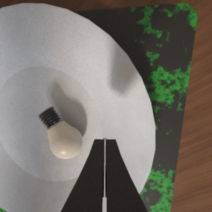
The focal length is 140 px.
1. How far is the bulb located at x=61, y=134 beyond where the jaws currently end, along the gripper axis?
2.9 centimetres
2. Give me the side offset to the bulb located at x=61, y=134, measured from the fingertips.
left 3.8 centimetres
